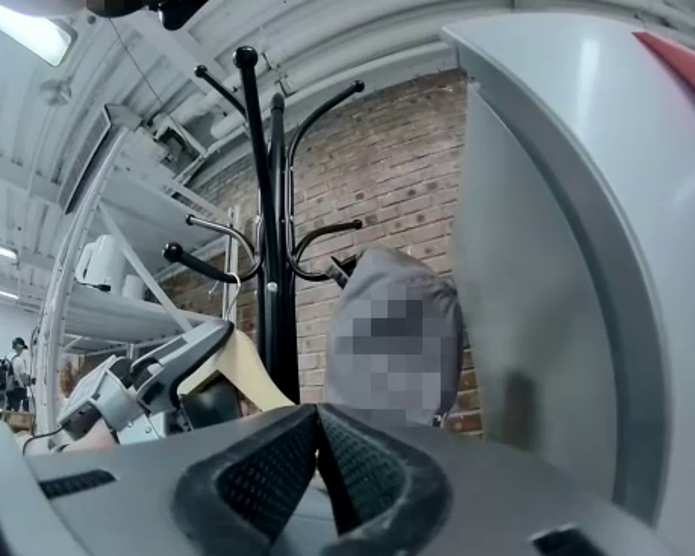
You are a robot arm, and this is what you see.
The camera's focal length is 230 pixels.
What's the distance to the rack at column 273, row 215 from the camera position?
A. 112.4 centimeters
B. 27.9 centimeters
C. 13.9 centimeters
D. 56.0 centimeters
B. 27.9 centimeters
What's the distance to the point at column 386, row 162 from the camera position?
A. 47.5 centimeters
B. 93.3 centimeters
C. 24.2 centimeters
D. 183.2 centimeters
B. 93.3 centimeters
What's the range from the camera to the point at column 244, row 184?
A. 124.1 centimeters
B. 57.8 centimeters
A. 124.1 centimeters
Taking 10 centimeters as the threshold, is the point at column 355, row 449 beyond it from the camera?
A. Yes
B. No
B. No
